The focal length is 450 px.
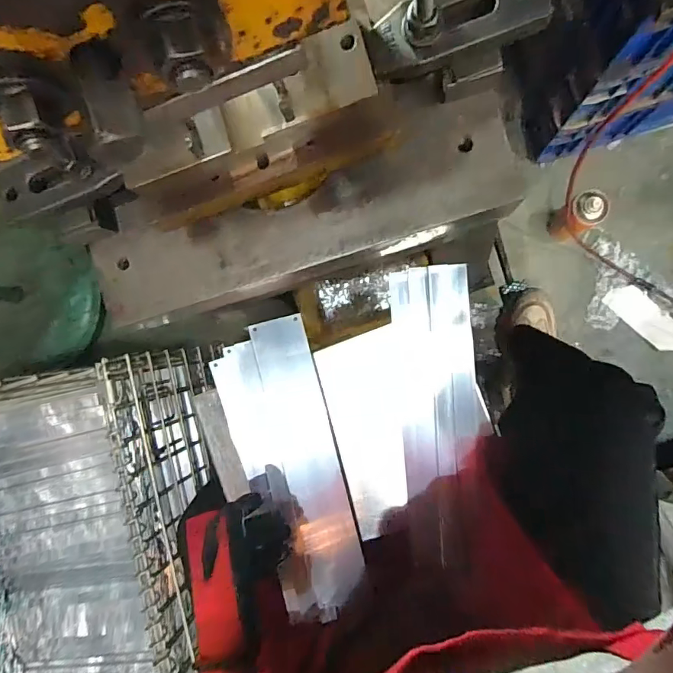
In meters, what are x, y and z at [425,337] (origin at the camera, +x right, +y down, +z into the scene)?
(0.096, 0.001, 0.492)

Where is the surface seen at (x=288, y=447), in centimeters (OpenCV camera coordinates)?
(-5.5, 12.8, 52.2)

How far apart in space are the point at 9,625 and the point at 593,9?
56.74 inches

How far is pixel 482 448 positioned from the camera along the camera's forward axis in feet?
1.55

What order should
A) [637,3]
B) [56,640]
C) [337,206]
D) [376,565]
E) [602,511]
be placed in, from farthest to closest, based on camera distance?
[56,640] → [637,3] → [376,565] → [602,511] → [337,206]

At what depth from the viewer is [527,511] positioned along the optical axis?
17.36 inches

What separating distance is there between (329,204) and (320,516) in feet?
1.13

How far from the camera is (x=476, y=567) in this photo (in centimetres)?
46.3

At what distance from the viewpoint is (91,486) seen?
42.62 inches

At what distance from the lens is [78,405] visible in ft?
3.51

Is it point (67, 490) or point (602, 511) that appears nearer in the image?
point (602, 511)

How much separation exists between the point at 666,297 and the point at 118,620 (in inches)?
56.02

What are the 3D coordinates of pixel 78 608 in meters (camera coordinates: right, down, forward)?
(-0.573, 0.606, 1.010)

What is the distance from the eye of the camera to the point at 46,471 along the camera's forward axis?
0.99m

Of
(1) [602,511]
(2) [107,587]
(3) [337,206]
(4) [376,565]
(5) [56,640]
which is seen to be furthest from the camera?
(2) [107,587]

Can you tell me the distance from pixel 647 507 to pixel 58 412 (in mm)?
1087

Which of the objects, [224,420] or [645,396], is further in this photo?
[224,420]

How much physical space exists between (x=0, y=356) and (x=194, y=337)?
2.147ft

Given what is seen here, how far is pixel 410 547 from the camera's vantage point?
19.49 inches

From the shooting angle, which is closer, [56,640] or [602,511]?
[602,511]

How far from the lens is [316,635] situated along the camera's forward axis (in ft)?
1.59

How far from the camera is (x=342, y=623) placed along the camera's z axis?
490 mm

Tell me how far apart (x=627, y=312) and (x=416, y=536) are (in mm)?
754
